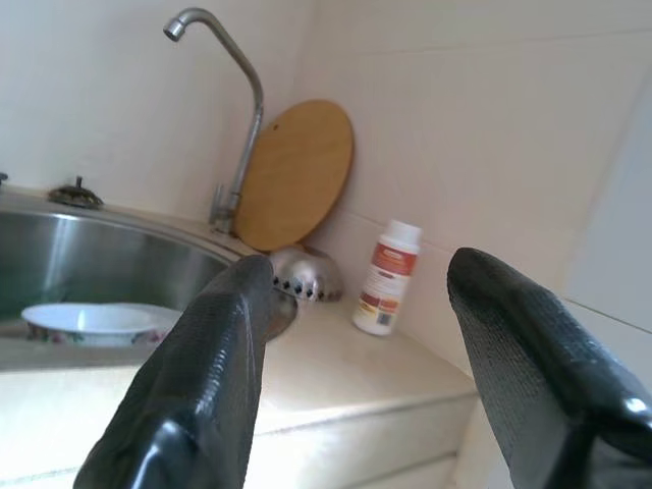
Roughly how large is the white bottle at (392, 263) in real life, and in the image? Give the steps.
Real size ≈ 13.2 cm
Edge pixels: (369, 333), (406, 223)
Size in pixels = √((406 - 369)² + (333 - 223)²) = 116 px
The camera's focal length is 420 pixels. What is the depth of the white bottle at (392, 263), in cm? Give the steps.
Depth = focal length · real size / size in pixels = 420 · 13.2 / 116 = 47.8 cm
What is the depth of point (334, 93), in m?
0.729
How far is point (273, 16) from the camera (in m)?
0.765
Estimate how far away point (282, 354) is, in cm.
35.8
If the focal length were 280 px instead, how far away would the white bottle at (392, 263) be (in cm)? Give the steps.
Depth = focal length · real size / size in pixels = 280 · 13.2 / 116 = 31.9 cm
